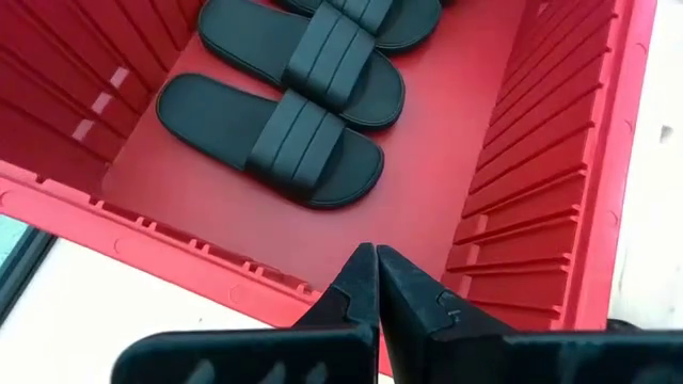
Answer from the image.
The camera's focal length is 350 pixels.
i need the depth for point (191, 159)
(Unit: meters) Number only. 0.385
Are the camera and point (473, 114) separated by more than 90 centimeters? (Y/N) N
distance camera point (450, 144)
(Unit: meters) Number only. 0.423
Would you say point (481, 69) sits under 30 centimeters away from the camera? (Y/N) N
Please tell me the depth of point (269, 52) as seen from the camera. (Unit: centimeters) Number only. 40.8
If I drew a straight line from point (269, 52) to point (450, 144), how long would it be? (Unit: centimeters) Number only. 24.4
